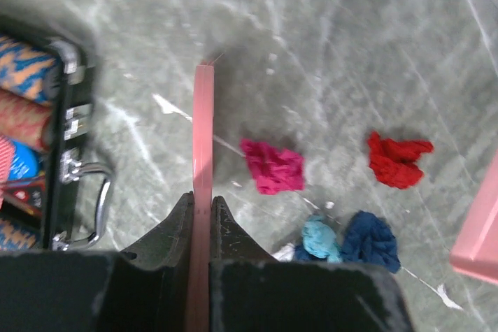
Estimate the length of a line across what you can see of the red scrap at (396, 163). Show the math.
True size ~ 3.4 cm
Edge pixels: (392, 186), (401, 141)
Size in the image = sqrt((401 - 392)**2 + (186 - 141)**2) = 46 px
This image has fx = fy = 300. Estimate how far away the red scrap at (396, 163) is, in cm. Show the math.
Depth = focal length * true size / size in the image = 300 * 3.4 / 46 = 22.2 cm
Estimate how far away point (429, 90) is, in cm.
20.9
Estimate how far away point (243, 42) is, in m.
0.23
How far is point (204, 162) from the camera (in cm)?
13.5
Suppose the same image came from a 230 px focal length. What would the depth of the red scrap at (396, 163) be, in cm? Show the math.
Depth = focal length * true size / size in the image = 230 * 3.4 / 46 = 17.0 cm
